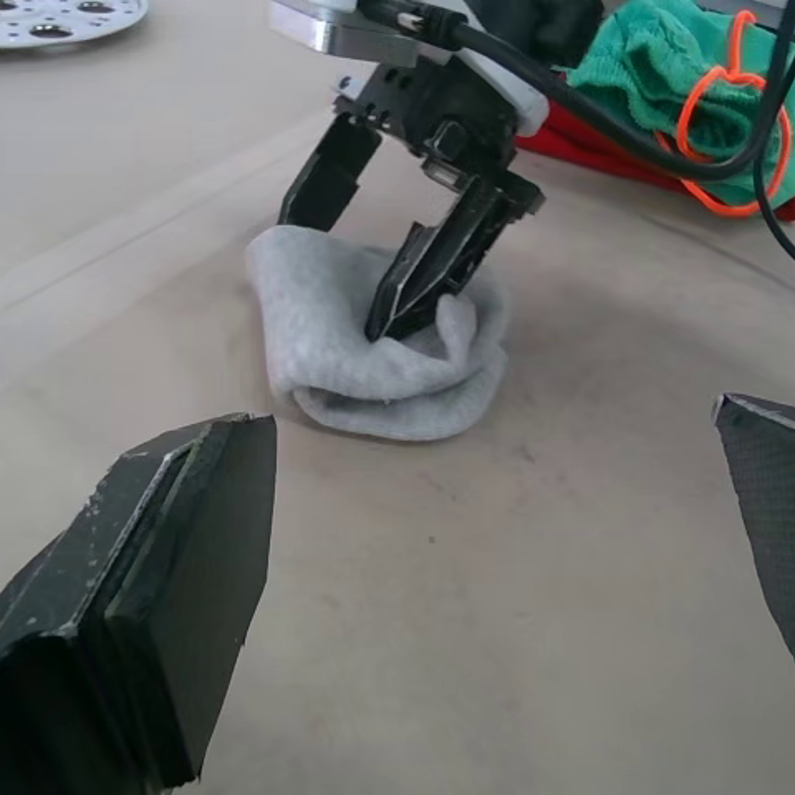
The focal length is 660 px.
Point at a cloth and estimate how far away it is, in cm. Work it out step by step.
Position in the image: (423, 388)
Endpoints: (261, 315), (503, 370)
Size in the image = √((503 − 261)² + (370 − 315)²) = 248 px
Actual size ≈ 10.1 cm
Depth = focal length × actual size ÷ size in the image = 660 × 10.1 ÷ 248 = 26.9 cm
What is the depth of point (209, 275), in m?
0.32
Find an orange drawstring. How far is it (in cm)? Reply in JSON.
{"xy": [739, 78], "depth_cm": 37.5}
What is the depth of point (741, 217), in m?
0.43
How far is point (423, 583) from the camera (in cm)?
20.4
